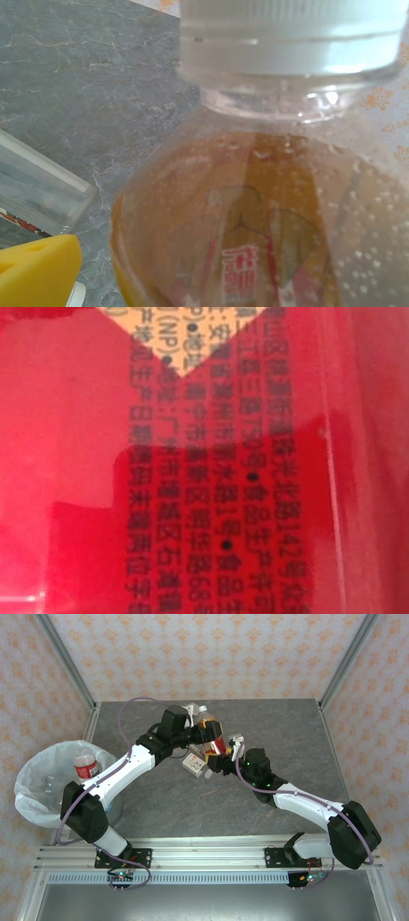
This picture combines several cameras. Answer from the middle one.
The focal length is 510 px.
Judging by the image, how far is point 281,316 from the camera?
5.5cm

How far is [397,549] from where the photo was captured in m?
0.052

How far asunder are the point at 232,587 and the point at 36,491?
0.073 ft

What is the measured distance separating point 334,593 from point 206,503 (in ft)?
0.050

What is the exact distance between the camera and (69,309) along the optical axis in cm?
5.6

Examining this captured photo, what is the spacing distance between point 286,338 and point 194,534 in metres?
0.023

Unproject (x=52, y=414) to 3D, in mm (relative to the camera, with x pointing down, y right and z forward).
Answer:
(-5, -16, 54)

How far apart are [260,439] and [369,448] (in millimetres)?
11

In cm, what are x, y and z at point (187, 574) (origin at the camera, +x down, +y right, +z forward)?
(1.1, -0.2, 5.1)

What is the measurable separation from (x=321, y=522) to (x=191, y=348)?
0.075 ft

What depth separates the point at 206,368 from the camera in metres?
0.055

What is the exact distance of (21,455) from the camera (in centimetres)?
5.3

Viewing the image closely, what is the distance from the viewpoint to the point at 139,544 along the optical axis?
5.1cm

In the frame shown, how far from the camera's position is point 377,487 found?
0.174ft

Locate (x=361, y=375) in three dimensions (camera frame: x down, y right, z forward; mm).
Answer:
(-9, 17, 55)

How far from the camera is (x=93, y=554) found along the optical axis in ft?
0.168

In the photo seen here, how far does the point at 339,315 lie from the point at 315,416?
1.2cm

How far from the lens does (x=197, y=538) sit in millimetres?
52
